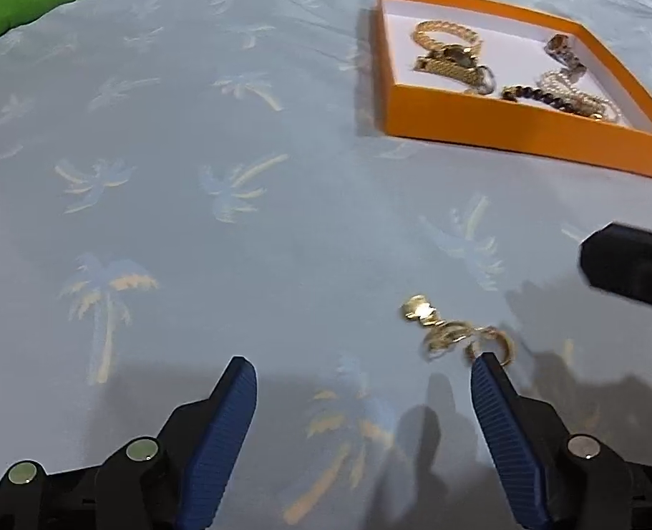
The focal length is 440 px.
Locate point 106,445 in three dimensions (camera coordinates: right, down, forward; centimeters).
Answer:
(-7.2, 5.9, 12.2)

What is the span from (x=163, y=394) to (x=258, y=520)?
51 mm

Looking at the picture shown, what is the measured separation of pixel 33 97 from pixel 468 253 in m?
0.30

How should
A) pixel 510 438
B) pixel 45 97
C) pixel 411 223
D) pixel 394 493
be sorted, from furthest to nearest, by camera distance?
pixel 45 97 → pixel 411 223 → pixel 394 493 → pixel 510 438

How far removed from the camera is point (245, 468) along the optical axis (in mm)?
124

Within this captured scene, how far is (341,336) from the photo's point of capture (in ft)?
0.51

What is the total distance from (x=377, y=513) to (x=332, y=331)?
65mm

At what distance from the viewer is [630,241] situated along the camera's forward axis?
10.5 centimetres

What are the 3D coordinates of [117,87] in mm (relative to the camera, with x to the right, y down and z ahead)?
(-142, -116, 254)

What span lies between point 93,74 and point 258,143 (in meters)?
0.16

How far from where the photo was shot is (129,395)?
0.439 feet

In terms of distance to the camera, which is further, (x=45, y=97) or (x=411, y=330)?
(x=45, y=97)

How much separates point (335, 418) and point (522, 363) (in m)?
0.07

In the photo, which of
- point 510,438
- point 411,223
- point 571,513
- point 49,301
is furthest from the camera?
point 411,223

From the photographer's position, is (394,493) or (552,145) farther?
(552,145)

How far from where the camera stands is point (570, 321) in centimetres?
16.1

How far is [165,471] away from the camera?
0.244 ft

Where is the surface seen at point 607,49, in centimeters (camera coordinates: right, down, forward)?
(24.4, -18.8, 29.3)

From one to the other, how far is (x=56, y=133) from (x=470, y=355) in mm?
251

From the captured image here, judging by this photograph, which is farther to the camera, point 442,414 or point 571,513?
point 442,414

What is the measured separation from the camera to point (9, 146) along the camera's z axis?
212mm

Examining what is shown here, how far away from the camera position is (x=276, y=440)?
13.0cm

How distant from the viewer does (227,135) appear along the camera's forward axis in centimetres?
22.3
